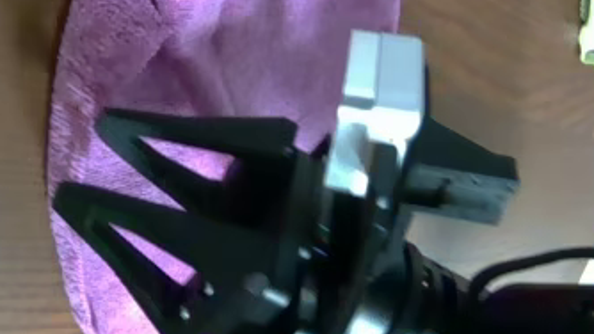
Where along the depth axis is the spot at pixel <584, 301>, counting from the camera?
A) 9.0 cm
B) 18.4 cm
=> B)
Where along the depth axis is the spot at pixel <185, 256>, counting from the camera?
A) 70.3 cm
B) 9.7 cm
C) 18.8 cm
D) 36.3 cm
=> C)
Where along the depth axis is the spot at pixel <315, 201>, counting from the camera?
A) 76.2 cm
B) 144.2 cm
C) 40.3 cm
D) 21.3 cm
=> D)
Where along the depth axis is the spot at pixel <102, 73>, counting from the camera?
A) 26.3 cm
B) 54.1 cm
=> A)
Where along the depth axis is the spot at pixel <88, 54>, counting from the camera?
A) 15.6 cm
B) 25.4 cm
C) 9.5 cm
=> B)
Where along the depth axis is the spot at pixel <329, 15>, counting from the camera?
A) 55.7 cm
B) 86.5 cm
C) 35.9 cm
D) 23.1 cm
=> C)
